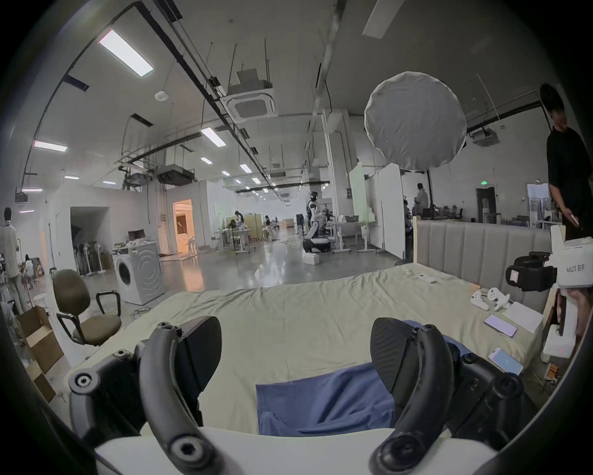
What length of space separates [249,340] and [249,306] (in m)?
0.32

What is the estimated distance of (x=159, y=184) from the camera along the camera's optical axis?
19.329 feet

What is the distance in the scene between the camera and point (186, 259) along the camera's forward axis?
5.21 meters

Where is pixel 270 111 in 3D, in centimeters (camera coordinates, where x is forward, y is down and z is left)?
(305.3, -267.1, 55.9)

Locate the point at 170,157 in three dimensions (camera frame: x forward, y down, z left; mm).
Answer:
(5687, -3417, 5349)

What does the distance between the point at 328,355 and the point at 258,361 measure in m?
0.23

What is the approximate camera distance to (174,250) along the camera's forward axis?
6.37 m

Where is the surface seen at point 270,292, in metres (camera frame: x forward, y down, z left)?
(1.104, 0.352, 0.171)

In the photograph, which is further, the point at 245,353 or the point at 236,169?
the point at 236,169

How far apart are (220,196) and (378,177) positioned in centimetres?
665.3

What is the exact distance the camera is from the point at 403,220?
2.64 m

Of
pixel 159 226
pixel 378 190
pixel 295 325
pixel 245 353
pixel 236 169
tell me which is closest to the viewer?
pixel 245 353

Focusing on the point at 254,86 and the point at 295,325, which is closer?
the point at 295,325

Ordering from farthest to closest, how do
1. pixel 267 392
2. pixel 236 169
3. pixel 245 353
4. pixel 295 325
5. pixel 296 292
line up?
pixel 236 169 > pixel 296 292 > pixel 295 325 > pixel 245 353 > pixel 267 392

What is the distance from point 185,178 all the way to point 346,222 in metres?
6.51

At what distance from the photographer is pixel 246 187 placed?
7.75 meters

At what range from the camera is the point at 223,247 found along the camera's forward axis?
6513 mm

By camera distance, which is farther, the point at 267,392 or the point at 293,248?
the point at 293,248

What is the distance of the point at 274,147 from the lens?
7.88m

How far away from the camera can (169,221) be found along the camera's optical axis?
6.34m

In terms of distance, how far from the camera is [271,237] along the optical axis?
7561 millimetres

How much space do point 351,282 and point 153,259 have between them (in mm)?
2697

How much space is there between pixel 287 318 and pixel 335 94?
6.69 metres
